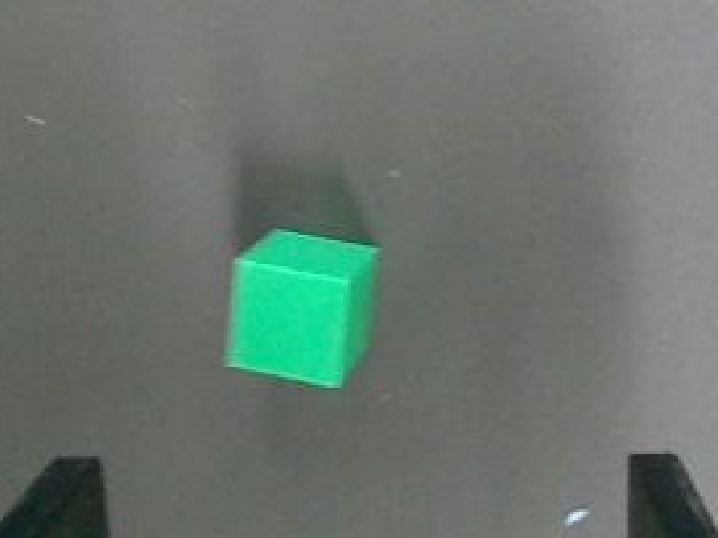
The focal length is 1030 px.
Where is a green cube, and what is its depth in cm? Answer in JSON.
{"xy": [299, 283], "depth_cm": 30.3}
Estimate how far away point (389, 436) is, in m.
0.346
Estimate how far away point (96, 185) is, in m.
0.349
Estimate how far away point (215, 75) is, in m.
0.333
